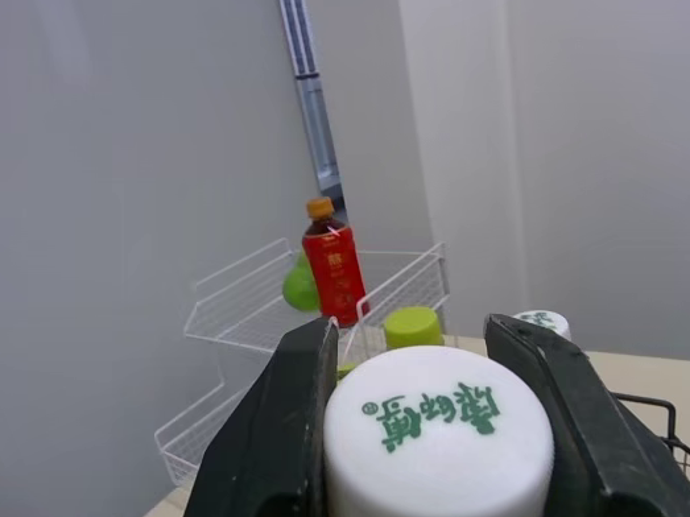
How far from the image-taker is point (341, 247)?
59.6cm

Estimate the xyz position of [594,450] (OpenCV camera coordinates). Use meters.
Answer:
(0.029, 0.023, 0.059)

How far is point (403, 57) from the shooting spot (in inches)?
35.86

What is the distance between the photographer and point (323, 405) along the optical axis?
76 millimetres

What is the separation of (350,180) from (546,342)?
1.017 m

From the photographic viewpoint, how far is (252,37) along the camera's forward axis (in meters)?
0.929

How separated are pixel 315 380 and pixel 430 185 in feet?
3.099

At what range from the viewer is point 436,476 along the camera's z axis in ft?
0.201

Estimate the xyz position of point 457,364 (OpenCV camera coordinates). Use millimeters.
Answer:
(16, 16, 75)

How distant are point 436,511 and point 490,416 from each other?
15 mm

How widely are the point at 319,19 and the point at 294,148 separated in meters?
0.238

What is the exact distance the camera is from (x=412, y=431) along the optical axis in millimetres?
66

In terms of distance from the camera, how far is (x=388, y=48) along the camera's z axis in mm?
921

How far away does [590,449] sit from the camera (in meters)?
0.059

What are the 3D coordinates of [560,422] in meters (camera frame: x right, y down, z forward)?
(0.028, 0.022, 0.066)

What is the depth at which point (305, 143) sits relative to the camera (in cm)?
105.0

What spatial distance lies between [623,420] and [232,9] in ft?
3.162

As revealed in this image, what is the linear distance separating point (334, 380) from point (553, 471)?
1.48 inches
